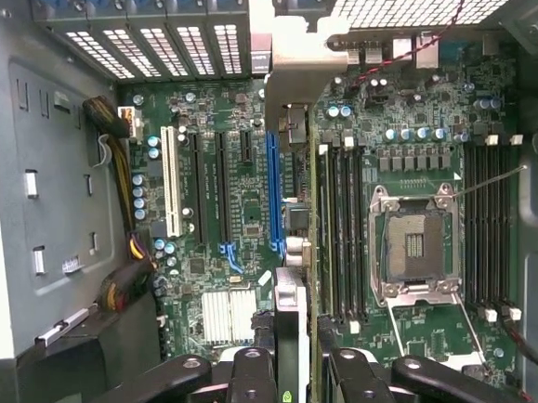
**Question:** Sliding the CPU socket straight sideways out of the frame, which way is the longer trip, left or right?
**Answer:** Left

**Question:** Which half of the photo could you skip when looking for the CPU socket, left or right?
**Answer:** Left

